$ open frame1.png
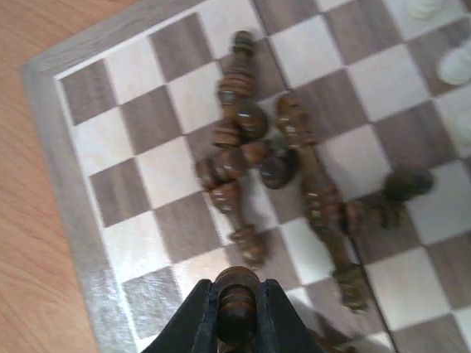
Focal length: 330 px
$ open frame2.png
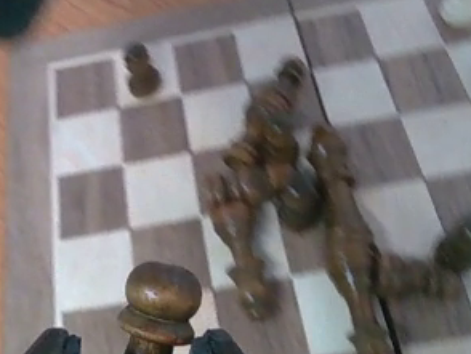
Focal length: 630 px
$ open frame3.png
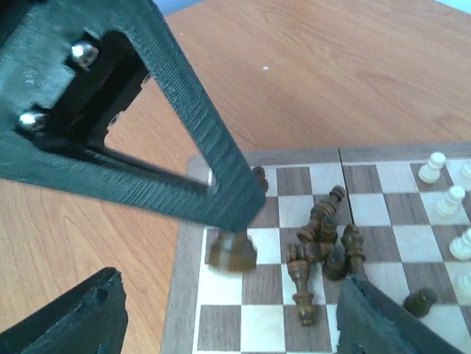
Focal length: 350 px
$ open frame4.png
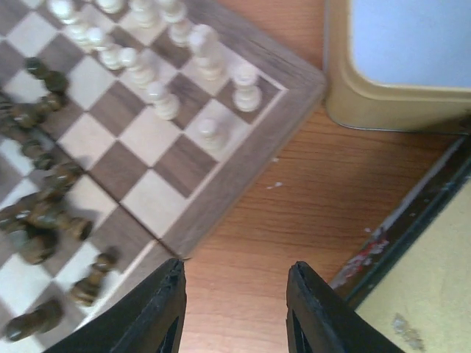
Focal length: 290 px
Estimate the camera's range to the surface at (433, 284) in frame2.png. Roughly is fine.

23 cm.

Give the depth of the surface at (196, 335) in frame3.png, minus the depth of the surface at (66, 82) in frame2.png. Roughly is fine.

-5 cm.

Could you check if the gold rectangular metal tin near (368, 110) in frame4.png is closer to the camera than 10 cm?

No.

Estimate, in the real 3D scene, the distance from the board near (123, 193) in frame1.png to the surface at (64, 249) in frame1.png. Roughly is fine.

7 cm.

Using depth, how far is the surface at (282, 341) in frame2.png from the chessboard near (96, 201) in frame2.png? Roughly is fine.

9 cm.

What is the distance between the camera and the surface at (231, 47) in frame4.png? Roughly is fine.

19 cm.

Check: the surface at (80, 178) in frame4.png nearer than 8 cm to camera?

No.

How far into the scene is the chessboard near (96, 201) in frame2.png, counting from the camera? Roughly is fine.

26 cm.

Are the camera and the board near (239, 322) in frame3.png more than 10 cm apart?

Yes.

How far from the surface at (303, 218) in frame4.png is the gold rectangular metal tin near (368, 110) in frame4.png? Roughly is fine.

8 cm.

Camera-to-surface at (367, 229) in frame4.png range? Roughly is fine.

18 cm.

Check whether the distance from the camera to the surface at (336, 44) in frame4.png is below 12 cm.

No.

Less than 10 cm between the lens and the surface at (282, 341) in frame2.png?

No.

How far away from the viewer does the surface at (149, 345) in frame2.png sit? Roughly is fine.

9 cm.

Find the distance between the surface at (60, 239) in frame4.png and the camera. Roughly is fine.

17 cm.

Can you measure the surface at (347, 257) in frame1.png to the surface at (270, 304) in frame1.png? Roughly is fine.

8 cm.

